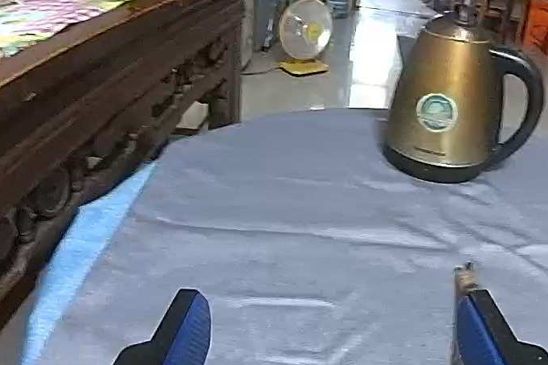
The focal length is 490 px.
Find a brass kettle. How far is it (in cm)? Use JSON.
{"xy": [448, 101], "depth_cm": 62.3}
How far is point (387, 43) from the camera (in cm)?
358.0
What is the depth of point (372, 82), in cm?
279.0
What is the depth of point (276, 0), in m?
3.156
